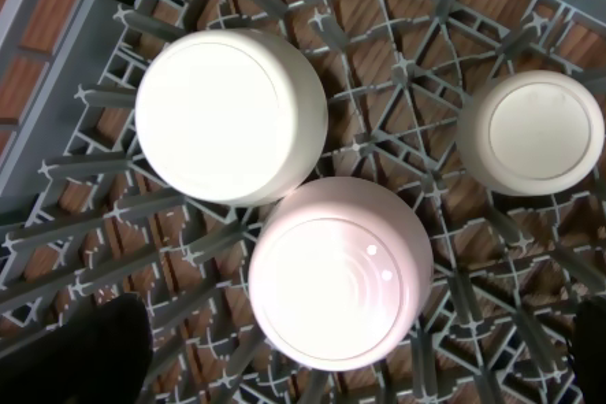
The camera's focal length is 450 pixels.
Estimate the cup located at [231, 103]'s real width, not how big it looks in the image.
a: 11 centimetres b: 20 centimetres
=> a
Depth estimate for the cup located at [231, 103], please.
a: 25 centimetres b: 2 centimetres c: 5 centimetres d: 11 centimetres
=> a
